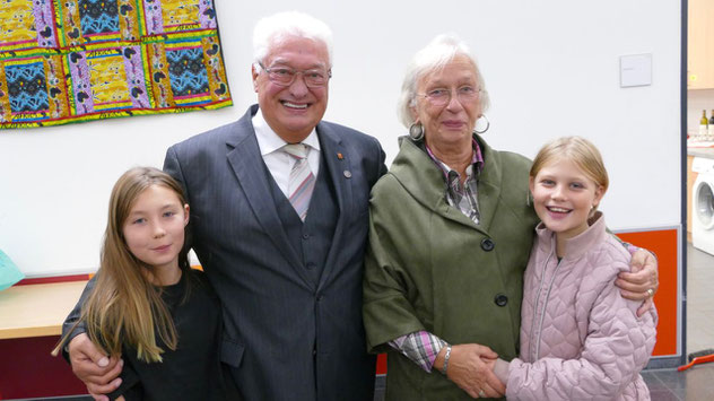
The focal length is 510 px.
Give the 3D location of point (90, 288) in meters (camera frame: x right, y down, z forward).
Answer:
(-0.77, 0.26, 1.49)

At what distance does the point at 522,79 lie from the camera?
2709 millimetres

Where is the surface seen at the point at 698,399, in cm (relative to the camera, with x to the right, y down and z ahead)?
(180, 105, 269)

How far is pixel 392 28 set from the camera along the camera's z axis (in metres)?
2.68

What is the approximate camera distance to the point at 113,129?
9.00 feet

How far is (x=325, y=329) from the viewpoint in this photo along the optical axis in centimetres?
147

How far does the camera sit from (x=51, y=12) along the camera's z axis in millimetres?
2605

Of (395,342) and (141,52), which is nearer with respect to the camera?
(395,342)

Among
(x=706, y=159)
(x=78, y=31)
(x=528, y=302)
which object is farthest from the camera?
(x=706, y=159)

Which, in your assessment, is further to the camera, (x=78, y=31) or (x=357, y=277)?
(x=78, y=31)

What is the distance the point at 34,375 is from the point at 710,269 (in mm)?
5602

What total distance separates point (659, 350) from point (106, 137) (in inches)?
131

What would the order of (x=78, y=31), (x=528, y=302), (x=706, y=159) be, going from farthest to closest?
(x=706, y=159)
(x=78, y=31)
(x=528, y=302)

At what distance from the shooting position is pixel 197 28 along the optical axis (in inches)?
103

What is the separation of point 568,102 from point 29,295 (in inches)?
118

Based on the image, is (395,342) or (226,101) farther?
(226,101)

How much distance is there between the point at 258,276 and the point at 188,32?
1702 mm

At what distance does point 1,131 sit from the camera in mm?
2754

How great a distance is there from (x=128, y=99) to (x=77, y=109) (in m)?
0.28

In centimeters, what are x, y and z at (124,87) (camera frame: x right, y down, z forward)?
(-122, -59, 268)

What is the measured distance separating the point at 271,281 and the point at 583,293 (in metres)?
0.83

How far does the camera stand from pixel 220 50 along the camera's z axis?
264 centimetres

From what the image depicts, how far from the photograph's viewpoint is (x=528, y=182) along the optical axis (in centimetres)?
153
